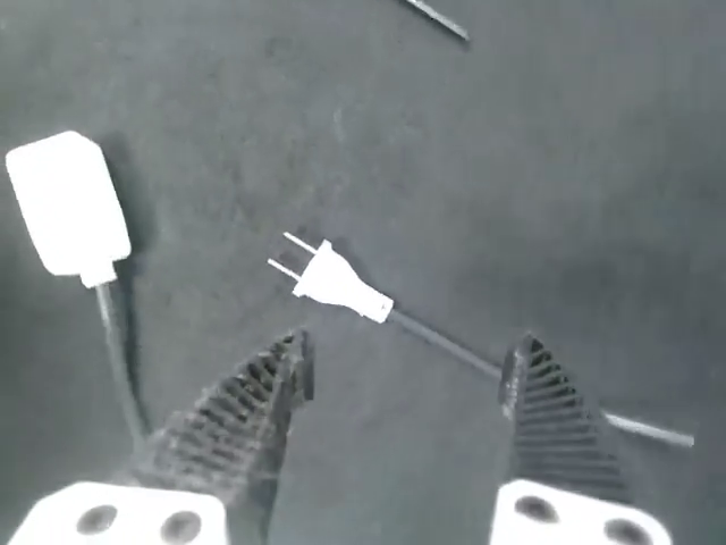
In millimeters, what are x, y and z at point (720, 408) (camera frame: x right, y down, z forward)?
(152, 58, 214)

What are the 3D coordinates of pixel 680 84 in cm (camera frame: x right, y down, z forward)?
(13.1, -7.4, 20.9)

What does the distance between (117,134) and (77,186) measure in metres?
0.029

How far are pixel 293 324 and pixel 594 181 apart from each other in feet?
0.448

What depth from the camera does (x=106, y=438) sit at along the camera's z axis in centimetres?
21.7

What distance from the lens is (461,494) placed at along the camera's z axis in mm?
217

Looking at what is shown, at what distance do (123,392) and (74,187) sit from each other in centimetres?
8.5

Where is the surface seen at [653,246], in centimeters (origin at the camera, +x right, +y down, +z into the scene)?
(12.1, -0.9, 21.1)

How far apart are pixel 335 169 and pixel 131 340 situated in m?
0.110

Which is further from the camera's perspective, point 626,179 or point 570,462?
point 626,179

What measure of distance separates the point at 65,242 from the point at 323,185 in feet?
0.332

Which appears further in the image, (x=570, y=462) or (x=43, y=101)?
(x=43, y=101)

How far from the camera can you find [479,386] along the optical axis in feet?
0.704

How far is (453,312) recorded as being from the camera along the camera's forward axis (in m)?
0.213

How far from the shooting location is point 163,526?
7.0 centimetres

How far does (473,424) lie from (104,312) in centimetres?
15.9

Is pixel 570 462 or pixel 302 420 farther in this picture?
pixel 302 420

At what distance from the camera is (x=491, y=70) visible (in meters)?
0.209

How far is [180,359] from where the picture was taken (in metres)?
0.215

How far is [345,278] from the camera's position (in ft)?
0.694

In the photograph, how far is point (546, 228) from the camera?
0.693 feet
